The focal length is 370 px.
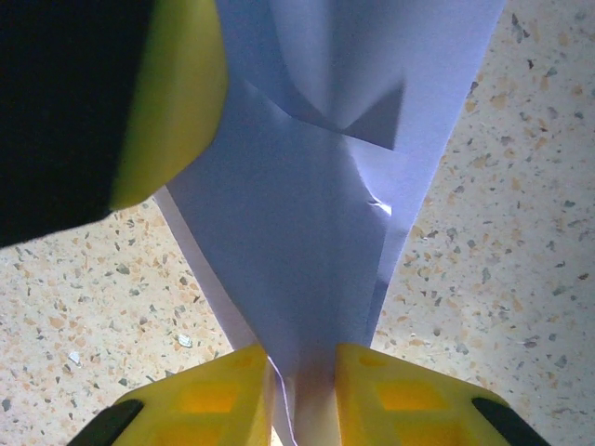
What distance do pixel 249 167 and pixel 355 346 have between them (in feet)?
0.181

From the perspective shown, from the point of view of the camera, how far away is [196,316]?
115mm

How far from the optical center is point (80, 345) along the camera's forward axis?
0.403 ft

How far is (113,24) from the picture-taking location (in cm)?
3.9

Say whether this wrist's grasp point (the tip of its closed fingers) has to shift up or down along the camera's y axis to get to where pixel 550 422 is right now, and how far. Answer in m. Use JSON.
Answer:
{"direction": "down", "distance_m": 0.022}

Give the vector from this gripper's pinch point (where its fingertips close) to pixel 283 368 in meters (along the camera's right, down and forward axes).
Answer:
(-0.006, 0.007, 0.012)

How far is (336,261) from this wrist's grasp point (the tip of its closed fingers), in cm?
2.8

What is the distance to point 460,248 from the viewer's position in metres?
0.100

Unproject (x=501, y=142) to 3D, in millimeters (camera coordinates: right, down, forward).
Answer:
(53, -22, 94)

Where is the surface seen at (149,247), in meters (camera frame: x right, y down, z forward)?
(-0.047, 0.007, 0.113)

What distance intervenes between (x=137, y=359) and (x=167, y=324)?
0.018 metres

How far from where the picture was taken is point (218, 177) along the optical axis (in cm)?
10.4

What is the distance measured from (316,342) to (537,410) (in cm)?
6.7

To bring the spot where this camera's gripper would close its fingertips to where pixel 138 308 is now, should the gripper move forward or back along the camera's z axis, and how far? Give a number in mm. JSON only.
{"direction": "forward", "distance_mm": 24}

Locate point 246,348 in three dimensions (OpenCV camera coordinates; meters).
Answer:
(-0.012, 0.029, 0.086)

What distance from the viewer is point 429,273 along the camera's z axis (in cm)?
10.2

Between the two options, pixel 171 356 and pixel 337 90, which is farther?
pixel 171 356

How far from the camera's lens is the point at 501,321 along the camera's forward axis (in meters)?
0.102

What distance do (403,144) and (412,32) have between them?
28mm

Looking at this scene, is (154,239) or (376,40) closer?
(376,40)

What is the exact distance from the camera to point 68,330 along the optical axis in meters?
0.122

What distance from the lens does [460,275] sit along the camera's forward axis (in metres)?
0.101

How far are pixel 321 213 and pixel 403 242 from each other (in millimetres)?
25
